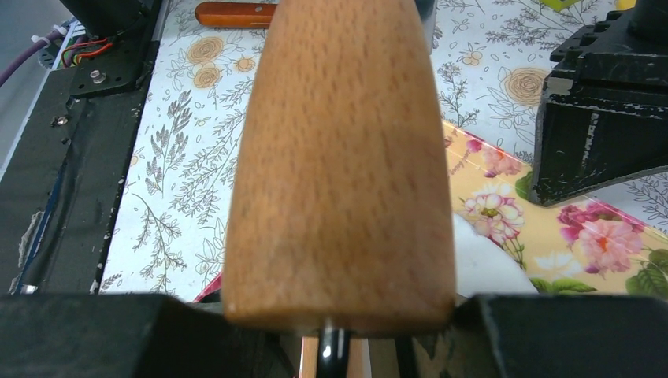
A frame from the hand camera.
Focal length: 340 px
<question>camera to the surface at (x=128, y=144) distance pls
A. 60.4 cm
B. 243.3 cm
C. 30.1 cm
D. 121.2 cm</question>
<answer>C</answer>
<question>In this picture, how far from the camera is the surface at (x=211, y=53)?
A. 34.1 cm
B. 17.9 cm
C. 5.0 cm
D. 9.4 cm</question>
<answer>A</answer>
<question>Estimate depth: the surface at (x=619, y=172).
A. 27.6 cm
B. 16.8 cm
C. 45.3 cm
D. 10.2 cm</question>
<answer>B</answer>
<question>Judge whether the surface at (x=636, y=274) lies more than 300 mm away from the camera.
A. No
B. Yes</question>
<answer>A</answer>
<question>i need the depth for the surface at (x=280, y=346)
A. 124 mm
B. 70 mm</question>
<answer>B</answer>
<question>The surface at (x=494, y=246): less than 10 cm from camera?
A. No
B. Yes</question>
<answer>A</answer>
